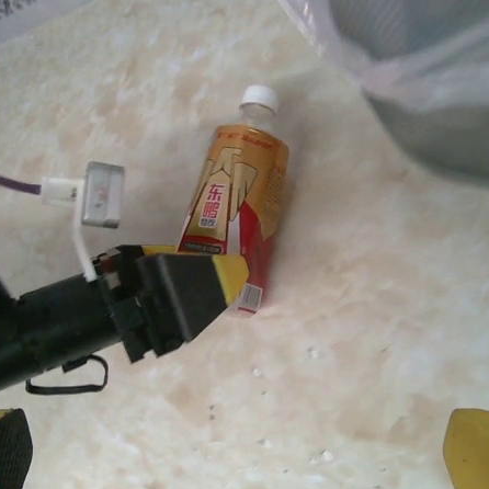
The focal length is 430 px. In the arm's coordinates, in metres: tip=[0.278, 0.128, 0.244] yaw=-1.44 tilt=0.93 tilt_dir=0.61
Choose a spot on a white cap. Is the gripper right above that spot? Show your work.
White cap: pixel (258, 93)
Where the gripper would land: (420, 421)
Error right in the image ~ -0.079 m
Error up in the image ~ 0.252 m
Image right, in the arm's axes = (cos(yaw), sin(yaw)) = (cos(-1.44), sin(-1.44)) = (0.130, -0.991)
Image up, in the arm's axes = (-sin(yaw), cos(yaw)) = (0.991, 0.130)
Move = error right * image right + error up * image up = -0.079 * (0.130, -0.991) + 0.252 * (0.991, 0.130) = (0.239, 0.111) m
New position = tip + move = (0.278, 0.128) + (0.239, 0.111) = (0.517, 0.239) m
Length of the move = sqrt(0.239**2 + 0.111**2) = 0.264 m
Lined up (within 0.02 m)? 0.264 >= 0.02, so no
